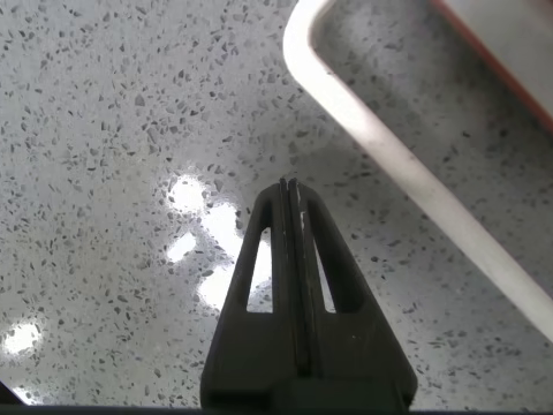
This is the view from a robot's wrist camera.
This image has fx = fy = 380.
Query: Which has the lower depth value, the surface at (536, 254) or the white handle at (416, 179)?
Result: the white handle at (416, 179)
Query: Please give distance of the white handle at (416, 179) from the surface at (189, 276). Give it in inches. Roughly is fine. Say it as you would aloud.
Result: four inches
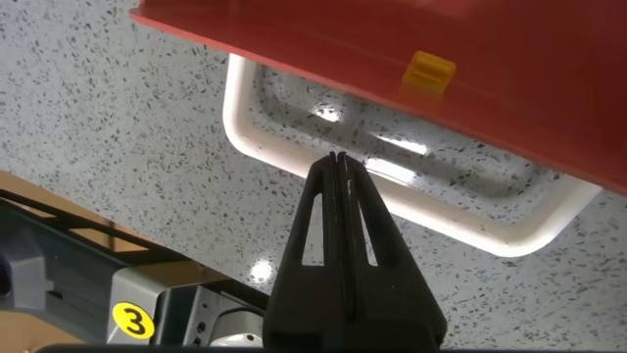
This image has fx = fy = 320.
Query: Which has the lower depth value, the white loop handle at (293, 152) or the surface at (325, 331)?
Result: the surface at (325, 331)
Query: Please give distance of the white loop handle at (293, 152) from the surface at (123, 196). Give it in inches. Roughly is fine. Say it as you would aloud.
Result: six inches
